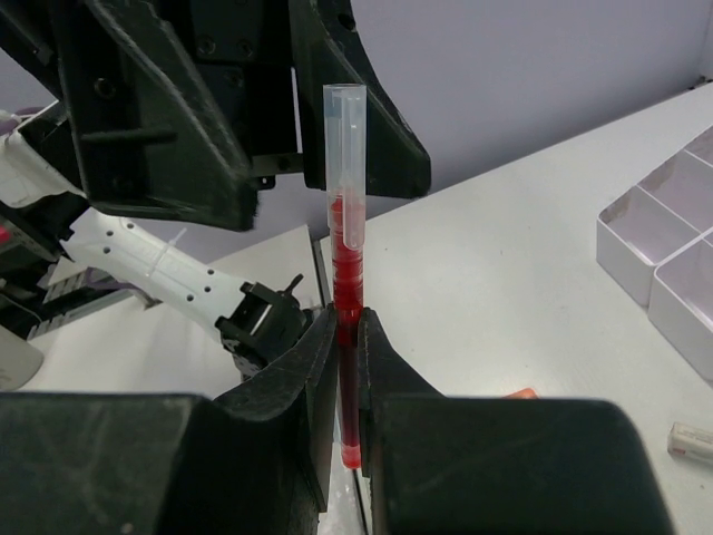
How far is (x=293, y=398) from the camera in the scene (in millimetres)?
75

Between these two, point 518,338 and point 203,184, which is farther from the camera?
point 518,338

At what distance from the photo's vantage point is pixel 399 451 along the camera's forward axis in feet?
0.103

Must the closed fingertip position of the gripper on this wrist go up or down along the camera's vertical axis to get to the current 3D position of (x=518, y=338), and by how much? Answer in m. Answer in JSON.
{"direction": "down", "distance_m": 0.065}

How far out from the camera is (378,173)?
0.479 ft

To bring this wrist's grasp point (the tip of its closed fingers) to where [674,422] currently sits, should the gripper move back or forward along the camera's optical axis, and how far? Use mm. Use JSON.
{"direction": "forward", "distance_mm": 219}

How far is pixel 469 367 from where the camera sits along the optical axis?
1.621 ft

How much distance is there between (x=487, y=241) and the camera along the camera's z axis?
0.612m

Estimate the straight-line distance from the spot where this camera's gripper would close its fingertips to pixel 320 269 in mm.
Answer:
546

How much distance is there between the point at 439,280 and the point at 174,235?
0.448 metres

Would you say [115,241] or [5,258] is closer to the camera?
[115,241]

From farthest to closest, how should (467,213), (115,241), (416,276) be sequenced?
(467,213) → (416,276) → (115,241)

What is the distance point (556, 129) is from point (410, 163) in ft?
2.353

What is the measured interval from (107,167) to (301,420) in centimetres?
11.7

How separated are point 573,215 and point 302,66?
525 mm

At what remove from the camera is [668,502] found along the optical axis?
0.354m

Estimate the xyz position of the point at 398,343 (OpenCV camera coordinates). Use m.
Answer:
(0.040, 0.099, 0.548)

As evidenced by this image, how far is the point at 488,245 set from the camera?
1.990 feet

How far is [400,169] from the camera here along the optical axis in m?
0.140

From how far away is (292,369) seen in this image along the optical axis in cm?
9.2

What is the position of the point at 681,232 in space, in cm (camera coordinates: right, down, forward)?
(31.3, -3.2, 43.0)

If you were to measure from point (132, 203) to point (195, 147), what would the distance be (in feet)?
0.135

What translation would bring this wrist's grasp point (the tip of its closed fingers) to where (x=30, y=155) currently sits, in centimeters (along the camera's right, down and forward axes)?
(-24.5, -10.1, 17.4)

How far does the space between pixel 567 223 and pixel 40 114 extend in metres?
0.572

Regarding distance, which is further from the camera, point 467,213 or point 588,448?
point 467,213

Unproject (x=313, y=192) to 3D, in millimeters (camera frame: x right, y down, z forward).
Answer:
(-88, -121, 734)

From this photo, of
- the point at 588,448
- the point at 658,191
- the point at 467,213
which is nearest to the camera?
the point at 588,448
